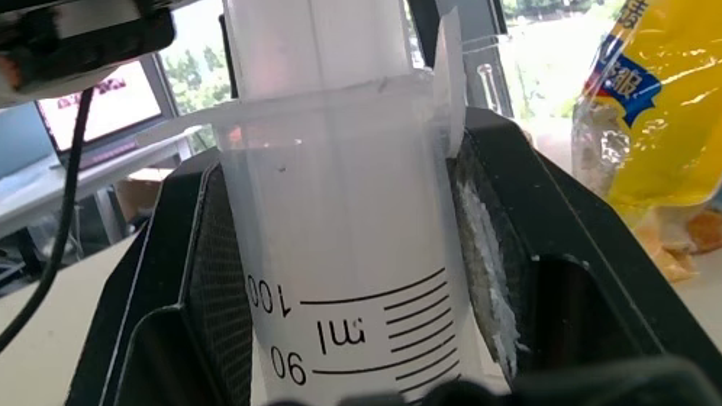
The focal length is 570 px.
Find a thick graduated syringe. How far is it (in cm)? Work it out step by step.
Pixel: (334, 164)
Edges: (218, 134), (432, 107)
Span in pixels = √((432 - 218)² + (134 - 107)²) = 216 px
Actual span ≈ 3.0 cm
Distance = focal length × actual span / span in pixels = 570 × 3.0 / 216 = 7.9 cm
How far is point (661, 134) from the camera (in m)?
0.24
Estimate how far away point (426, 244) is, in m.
0.08
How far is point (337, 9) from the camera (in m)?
0.08
